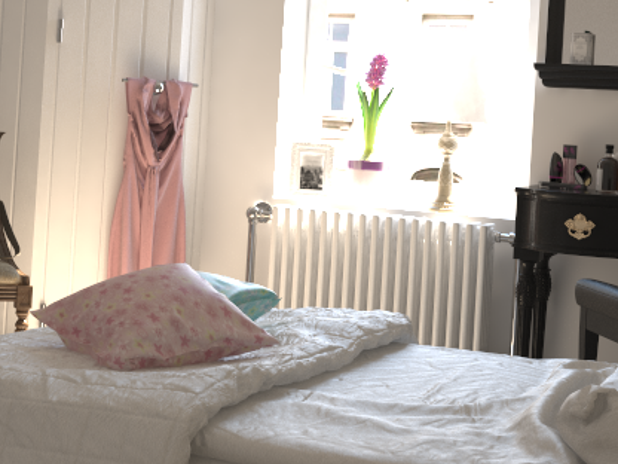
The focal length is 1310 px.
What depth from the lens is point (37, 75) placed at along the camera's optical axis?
4612mm

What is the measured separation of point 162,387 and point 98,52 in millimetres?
2648

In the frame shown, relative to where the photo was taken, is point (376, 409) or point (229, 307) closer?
point (376, 409)

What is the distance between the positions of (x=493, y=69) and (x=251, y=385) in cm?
286

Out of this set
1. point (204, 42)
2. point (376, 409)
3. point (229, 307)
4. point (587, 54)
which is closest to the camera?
point (376, 409)

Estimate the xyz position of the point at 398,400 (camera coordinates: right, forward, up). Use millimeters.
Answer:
(164, 2540, -312)

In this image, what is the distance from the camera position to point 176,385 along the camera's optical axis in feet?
7.34

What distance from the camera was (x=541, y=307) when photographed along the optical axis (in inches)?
182

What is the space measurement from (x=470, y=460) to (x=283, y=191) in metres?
3.07

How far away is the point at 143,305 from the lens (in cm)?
255

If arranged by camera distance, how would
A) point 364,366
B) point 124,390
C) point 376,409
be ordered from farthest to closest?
point 364,366 > point 376,409 > point 124,390

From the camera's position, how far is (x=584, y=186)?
14.6 feet

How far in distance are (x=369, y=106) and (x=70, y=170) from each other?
114 cm

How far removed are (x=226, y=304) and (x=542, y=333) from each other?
2233 mm

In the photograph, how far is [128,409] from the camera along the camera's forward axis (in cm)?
218

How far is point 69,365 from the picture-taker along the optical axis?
2487mm

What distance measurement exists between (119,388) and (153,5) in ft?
8.96

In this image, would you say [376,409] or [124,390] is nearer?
[124,390]

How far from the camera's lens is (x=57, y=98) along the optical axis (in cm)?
464

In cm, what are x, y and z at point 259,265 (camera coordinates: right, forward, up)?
(-19, 506, -13)

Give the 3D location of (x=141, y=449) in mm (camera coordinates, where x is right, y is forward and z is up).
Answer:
(-269, 2129, -348)

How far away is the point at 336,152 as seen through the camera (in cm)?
520

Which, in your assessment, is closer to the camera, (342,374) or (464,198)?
(342,374)
